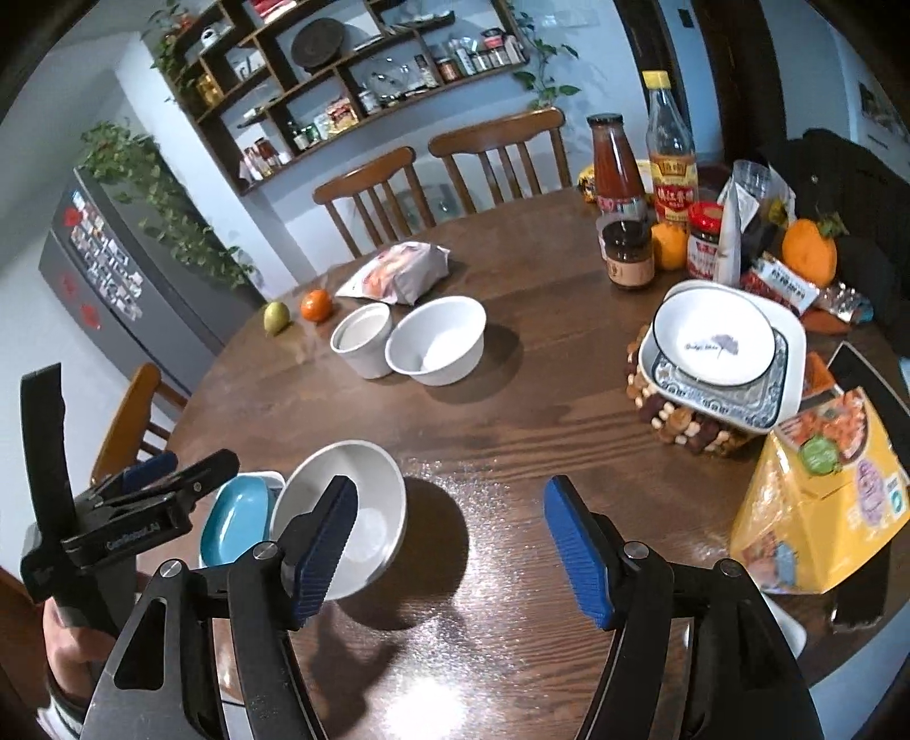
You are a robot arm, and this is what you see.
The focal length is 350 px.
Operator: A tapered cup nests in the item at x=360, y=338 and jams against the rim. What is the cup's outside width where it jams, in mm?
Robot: 80 mm
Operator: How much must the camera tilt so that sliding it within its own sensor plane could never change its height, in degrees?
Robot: 48°
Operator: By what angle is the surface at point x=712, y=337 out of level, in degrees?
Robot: 5°
